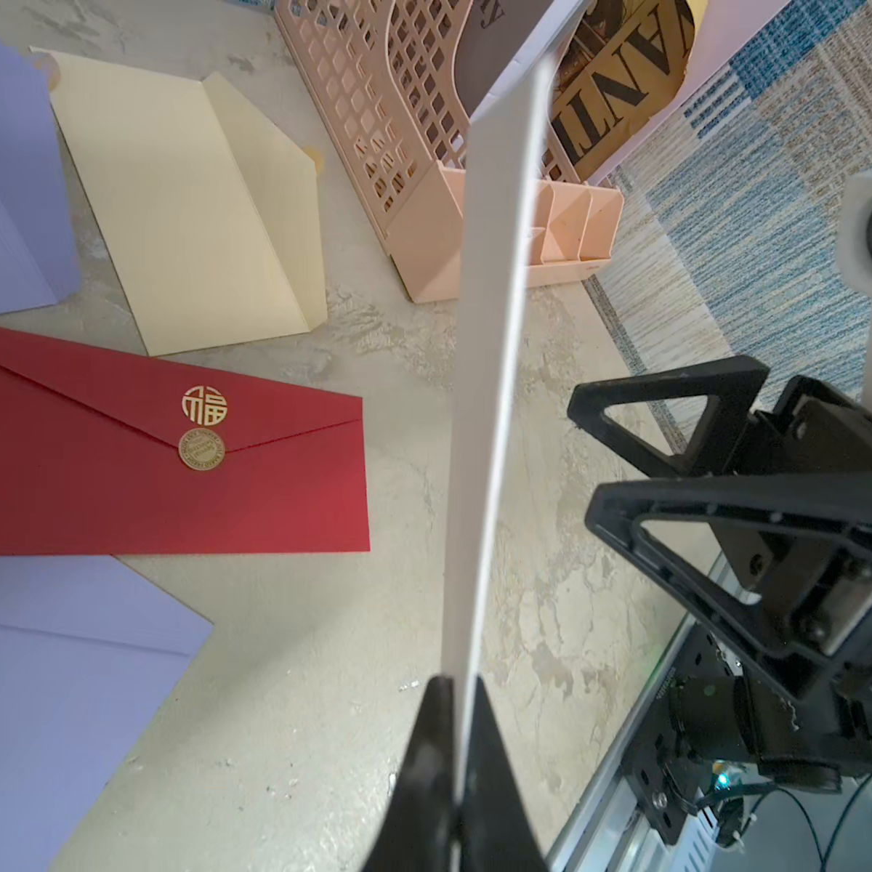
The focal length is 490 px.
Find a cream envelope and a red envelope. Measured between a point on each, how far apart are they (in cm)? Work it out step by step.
Cream envelope: at (200, 186), depth: about 35.7 cm
Red envelope: at (59, 470), depth: about 24.6 cm
Offset in the image plane: about 18.5 cm
Depth offset = 35.7 - 24.6 = 11.1 cm
Distance = sqrt(offset in the image plane^2 + depth offset^2) = sqrt(18.5^2 + 11.1^2) = 21.6 cm
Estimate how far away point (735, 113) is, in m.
0.55
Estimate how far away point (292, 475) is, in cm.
31.9
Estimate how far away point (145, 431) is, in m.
0.28
